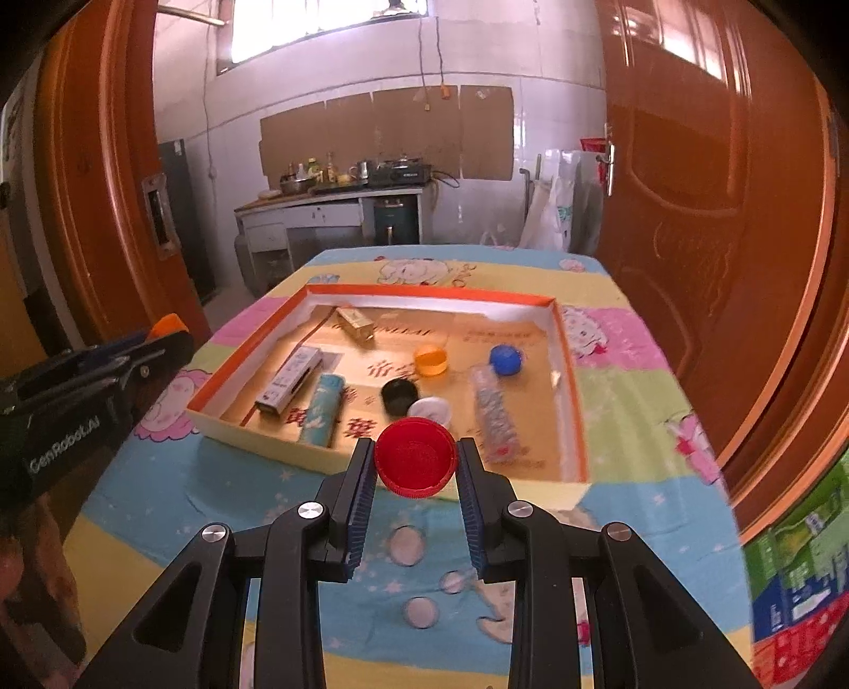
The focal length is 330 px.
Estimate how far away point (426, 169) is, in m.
1.56
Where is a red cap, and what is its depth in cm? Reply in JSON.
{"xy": [414, 450], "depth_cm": 11.8}
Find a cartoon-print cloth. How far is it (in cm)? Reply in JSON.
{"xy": [417, 620], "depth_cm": 13.0}
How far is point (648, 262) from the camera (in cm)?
64.7
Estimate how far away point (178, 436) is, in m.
0.23
